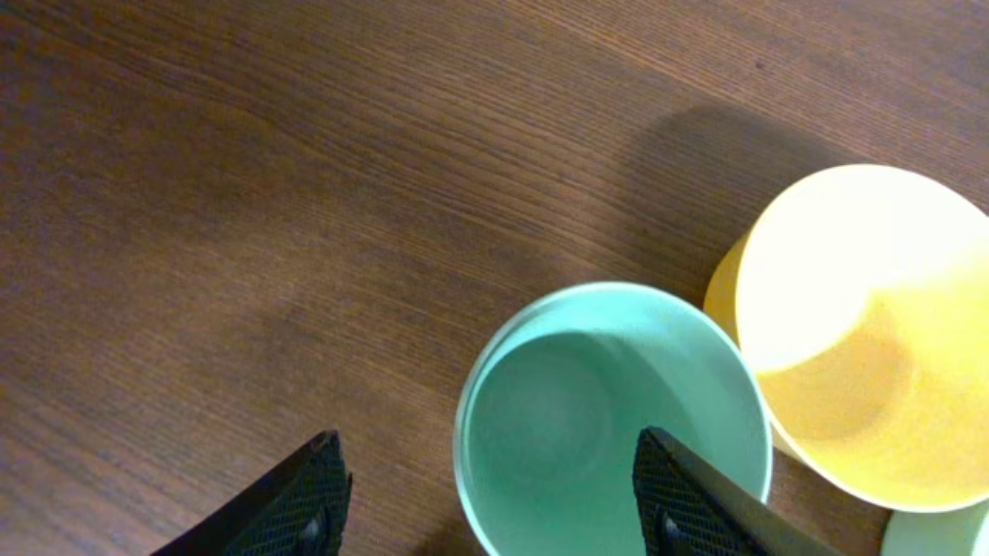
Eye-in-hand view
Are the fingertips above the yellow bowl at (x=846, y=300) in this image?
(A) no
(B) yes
A

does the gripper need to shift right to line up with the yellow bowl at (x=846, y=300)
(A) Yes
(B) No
A

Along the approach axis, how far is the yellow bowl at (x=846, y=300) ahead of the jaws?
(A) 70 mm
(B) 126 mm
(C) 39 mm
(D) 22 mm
B

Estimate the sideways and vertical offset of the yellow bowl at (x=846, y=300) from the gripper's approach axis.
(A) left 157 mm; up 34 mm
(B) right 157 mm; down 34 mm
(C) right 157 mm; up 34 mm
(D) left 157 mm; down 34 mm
B

